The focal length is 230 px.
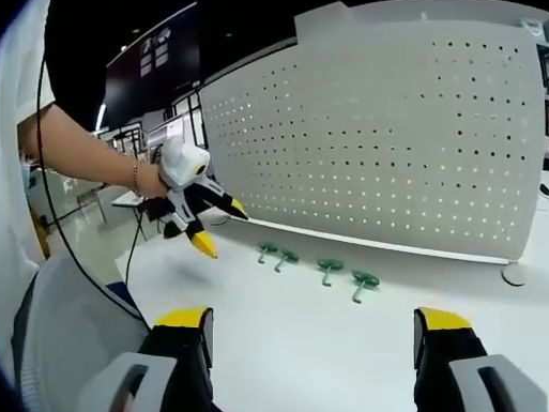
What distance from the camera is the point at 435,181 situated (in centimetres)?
26.7

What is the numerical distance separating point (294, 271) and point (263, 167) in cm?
23.4

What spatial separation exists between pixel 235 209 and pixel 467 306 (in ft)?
1.382

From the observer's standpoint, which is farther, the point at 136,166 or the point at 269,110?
the point at 269,110

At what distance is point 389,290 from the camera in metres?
0.270

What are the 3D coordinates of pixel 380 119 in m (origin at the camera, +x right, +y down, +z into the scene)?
(0.152, -0.129, 0.289)

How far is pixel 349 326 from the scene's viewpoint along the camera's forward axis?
0.234 meters

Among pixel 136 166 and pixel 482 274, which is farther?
pixel 136 166

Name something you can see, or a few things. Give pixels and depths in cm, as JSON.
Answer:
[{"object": "pegboard", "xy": [403, 135], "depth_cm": 27.5}]

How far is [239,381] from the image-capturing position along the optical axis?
0.191 m

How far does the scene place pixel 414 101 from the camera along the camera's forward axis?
0.802 feet

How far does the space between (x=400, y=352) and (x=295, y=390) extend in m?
0.118

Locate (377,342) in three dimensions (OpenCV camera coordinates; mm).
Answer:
(108, 154, 200)

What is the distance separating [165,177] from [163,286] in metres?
0.208

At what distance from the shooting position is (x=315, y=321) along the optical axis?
0.839 ft

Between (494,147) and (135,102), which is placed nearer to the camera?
(494,147)

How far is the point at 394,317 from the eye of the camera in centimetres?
22.5

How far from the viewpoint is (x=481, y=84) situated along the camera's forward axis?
167 millimetres
